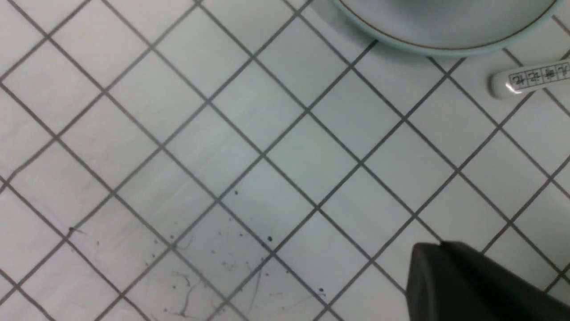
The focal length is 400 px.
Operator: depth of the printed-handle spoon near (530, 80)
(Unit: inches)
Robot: 10.2 inches or so.
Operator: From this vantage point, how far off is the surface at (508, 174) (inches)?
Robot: 10.4 inches or so.
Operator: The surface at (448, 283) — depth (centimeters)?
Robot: I'd say 9.0 centimeters.
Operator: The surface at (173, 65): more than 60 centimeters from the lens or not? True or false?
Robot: false
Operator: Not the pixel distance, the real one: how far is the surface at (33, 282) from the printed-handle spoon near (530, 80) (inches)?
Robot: roughly 13.1 inches
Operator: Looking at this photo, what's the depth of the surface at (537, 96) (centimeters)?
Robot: Its depth is about 26.6 centimeters.
